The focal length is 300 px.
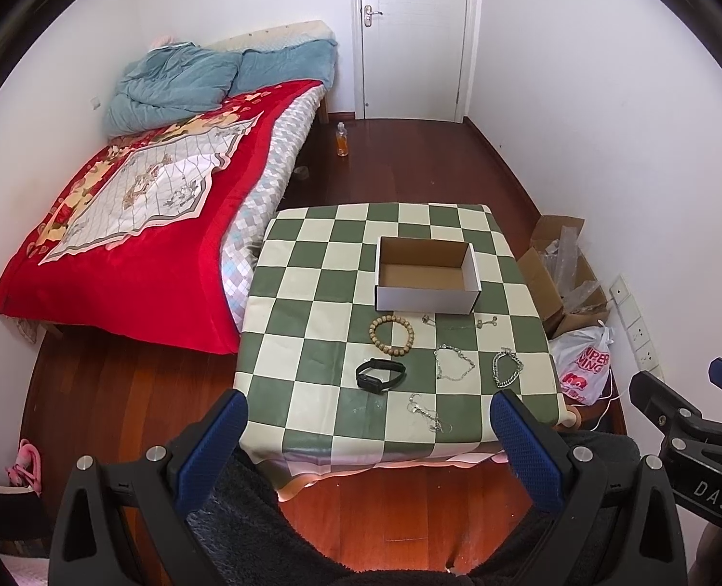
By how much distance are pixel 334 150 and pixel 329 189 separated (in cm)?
49.4

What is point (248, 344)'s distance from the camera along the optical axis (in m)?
0.49

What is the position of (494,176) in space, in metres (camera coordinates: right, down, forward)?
(0.833, -0.737, 1.620)

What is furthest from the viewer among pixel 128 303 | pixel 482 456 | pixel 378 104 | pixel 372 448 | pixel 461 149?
pixel 378 104

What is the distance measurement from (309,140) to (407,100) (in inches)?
35.58

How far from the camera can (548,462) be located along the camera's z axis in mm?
62

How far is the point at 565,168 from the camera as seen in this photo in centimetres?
99.2

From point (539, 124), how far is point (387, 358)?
56.87 inches

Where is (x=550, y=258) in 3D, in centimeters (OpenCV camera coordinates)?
(75.2, -14.3, 99.7)

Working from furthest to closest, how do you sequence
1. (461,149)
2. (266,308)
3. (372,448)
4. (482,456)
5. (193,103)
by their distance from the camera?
(461,149)
(193,103)
(266,308)
(482,456)
(372,448)

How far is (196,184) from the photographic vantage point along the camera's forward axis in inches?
29.03

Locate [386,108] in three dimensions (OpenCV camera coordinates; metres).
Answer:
(0.202, -1.544, 2.110)

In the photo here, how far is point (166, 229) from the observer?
1.984 feet

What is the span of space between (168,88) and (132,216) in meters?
1.30

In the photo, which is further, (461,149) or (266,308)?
(461,149)

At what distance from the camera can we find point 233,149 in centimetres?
87.0

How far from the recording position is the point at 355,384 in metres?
0.44

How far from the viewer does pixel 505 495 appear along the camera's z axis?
0.63 m

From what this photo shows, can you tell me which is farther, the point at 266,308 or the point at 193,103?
the point at 193,103

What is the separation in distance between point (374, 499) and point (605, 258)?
1.12 metres

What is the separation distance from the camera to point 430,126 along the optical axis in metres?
2.09

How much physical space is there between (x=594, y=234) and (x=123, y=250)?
1.55 metres

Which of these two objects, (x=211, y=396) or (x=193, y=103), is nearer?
(x=211, y=396)
